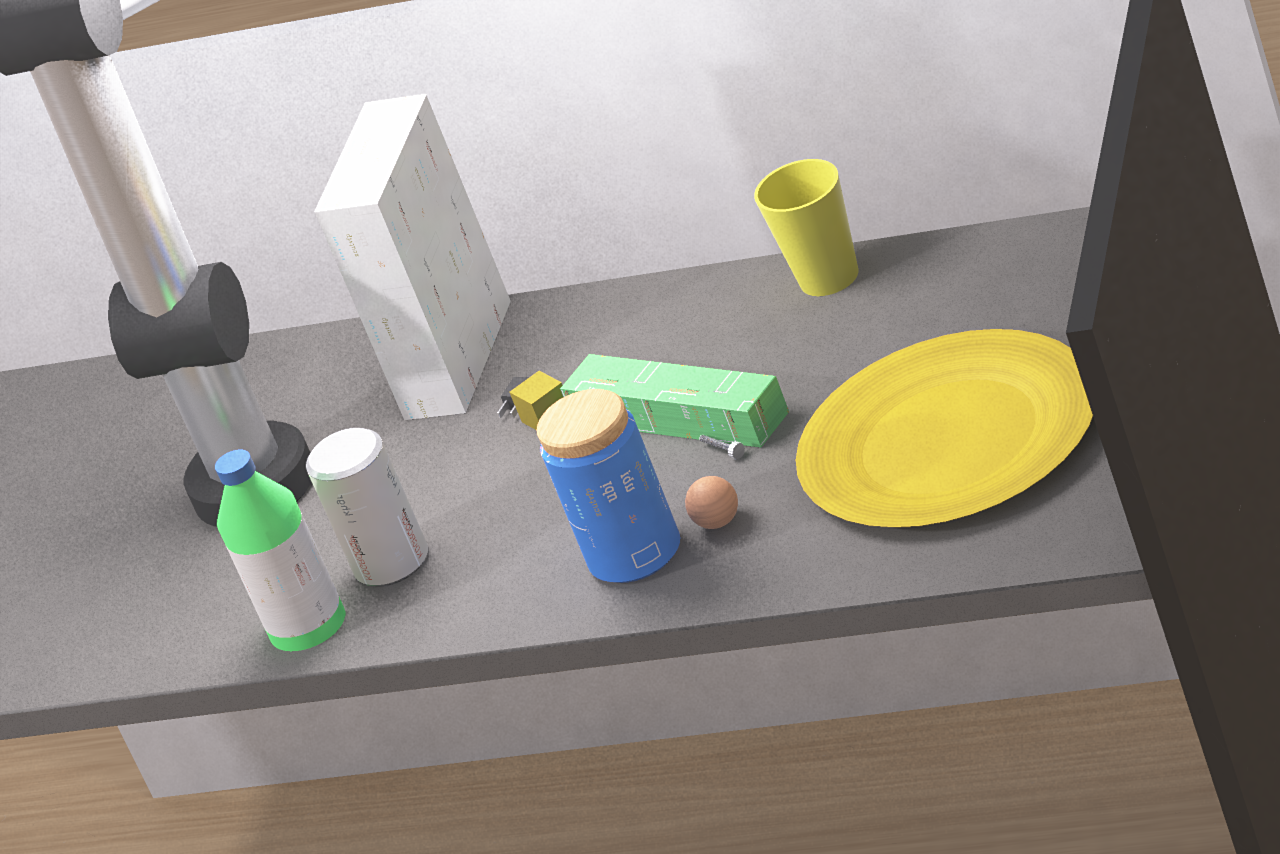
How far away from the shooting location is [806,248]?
4035 millimetres

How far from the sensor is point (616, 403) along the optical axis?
3.776 meters

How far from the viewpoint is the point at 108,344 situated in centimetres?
464.9

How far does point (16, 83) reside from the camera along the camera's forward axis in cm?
446.8

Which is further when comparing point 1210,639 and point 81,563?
point 81,563

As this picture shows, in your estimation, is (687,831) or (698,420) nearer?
(698,420)

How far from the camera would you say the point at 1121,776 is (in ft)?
15.008

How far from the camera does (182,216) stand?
14.865 feet

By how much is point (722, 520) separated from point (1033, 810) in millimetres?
856

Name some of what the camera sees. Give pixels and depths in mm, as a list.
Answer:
- bottle (276,557): 3847 mm
- can (367,507): 3884 mm

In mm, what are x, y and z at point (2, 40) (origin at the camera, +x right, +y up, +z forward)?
(-512, 310, 3824)

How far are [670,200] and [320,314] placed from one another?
387 millimetres

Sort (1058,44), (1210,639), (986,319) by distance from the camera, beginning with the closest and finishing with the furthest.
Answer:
(1210,639)
(986,319)
(1058,44)

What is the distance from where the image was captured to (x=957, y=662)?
4.703 metres

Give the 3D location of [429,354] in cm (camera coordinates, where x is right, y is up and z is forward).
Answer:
(-18.0, 6.2, 406.7)

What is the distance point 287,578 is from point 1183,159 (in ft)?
2.626

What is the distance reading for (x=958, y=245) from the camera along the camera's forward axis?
4068mm

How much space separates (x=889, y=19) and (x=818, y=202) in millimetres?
298
